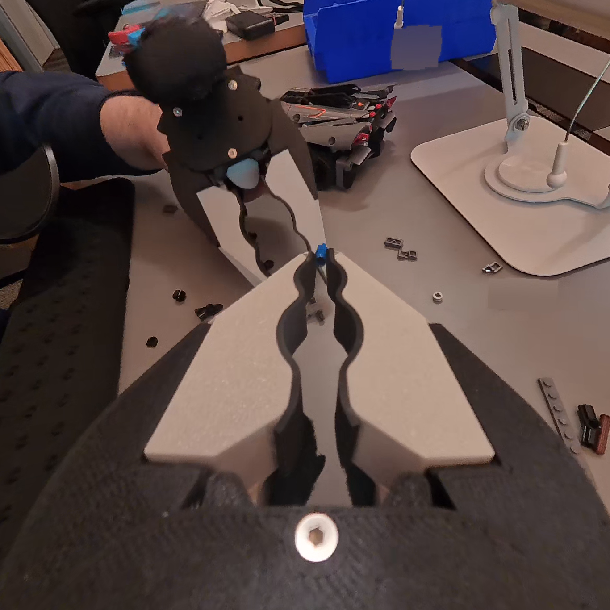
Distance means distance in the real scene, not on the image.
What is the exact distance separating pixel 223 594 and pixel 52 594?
0.02 metres

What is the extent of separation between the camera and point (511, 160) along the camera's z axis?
351 millimetres

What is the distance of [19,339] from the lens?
0.31 metres

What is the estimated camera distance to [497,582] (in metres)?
0.05

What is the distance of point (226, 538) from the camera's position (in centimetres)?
5.1

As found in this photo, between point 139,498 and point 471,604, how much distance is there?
49 mm

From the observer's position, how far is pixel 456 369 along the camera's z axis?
8.1 centimetres

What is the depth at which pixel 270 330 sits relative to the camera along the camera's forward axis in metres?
0.09

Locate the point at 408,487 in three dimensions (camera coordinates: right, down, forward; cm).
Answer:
(1.7, 2.9, 5.9)

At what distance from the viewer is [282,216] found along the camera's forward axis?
1.253 feet

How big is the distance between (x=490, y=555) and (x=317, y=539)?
0.02 m

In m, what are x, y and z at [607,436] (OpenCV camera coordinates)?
(0.176, 0.075, 0.204)

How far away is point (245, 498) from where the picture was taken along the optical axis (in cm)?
5.9

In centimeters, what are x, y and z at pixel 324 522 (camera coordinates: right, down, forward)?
(0.3, 3.1, 5.3)

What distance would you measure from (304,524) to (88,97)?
428mm

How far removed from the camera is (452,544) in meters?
0.05
